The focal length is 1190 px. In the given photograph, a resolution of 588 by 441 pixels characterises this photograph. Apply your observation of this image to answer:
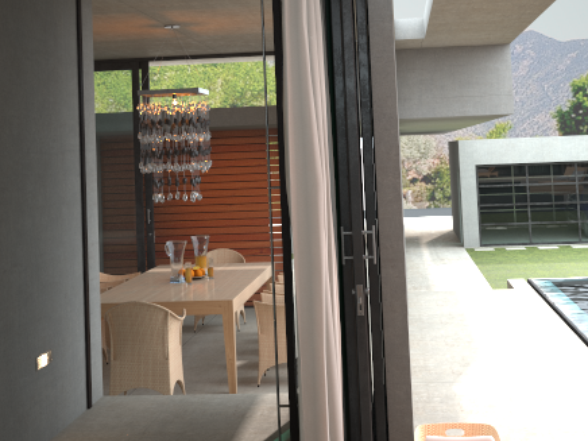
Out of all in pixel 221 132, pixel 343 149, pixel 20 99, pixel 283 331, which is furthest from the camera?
pixel 221 132

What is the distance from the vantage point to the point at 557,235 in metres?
31.4

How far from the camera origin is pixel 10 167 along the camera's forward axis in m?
6.62

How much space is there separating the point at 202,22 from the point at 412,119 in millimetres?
5571

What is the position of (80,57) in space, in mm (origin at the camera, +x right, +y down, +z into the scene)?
(-1463, -1109, 8051)

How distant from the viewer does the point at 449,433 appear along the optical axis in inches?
337

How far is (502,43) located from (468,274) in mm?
9621

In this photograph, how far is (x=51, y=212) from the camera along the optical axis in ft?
24.3

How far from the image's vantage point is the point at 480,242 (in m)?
31.5

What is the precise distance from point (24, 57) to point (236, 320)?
6.90 m

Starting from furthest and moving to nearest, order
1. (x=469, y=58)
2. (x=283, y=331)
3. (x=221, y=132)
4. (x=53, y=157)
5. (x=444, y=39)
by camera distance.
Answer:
(x=221, y=132)
(x=469, y=58)
(x=444, y=39)
(x=283, y=331)
(x=53, y=157)

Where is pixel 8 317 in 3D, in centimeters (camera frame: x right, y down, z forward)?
(-156, 52, 659)

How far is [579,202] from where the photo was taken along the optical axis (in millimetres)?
31208

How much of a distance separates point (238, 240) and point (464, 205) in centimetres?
1335

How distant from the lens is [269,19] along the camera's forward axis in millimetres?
11481

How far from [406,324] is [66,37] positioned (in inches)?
123

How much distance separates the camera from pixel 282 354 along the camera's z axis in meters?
10.2

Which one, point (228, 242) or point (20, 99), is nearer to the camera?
point (20, 99)

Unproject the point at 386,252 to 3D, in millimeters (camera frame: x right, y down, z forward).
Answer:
(469, 158, 6179)

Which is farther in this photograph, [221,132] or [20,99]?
[221,132]

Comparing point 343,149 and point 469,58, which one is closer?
point 343,149

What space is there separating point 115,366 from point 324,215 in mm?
4197

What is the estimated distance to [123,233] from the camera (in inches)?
610
